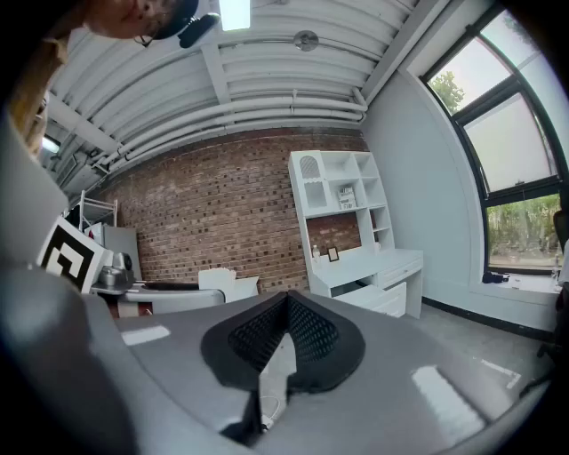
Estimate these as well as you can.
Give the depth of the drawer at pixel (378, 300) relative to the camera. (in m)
0.555
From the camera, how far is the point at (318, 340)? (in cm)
6.1
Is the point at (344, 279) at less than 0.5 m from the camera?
Nope
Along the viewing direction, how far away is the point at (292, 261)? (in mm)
1413
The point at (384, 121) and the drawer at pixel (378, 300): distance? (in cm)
195.8
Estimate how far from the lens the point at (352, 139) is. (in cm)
163.3
